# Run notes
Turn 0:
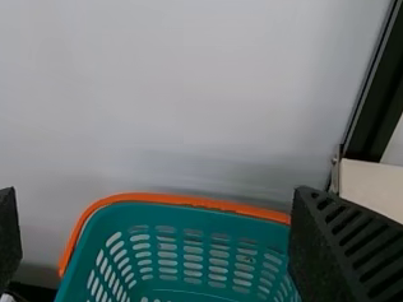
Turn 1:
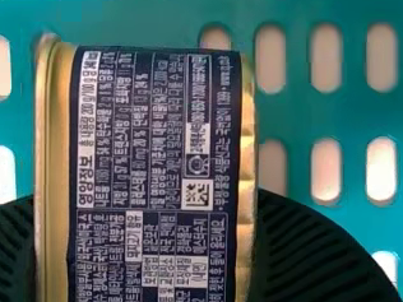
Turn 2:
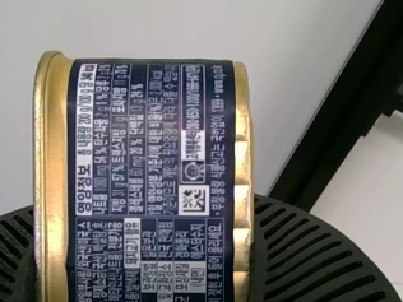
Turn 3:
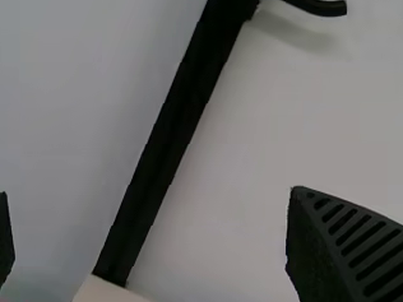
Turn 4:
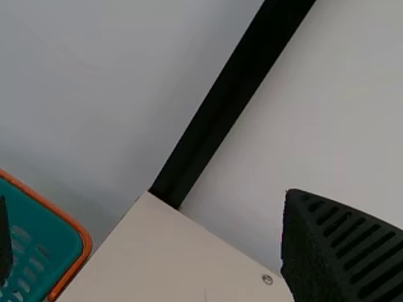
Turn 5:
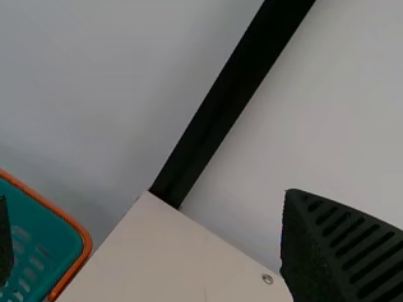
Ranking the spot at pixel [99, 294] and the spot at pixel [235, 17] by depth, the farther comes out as the spot at pixel [235, 17].
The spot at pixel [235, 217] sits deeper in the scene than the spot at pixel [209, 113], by 9.9cm.
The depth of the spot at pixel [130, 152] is 63.2cm.
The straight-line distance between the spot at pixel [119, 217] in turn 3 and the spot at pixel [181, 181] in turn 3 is 8.7cm.
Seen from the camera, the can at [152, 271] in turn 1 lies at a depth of 10.5cm.
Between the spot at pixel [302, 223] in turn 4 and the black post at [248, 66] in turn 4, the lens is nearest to the spot at pixel [302, 223] in turn 4.
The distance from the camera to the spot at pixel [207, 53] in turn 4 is 56.4cm.
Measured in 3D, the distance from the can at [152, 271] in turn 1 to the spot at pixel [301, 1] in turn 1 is 10.8cm.
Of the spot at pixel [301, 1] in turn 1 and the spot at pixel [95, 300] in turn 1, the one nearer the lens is the spot at pixel [95, 300] in turn 1.
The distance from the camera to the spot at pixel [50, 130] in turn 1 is 10.7cm.
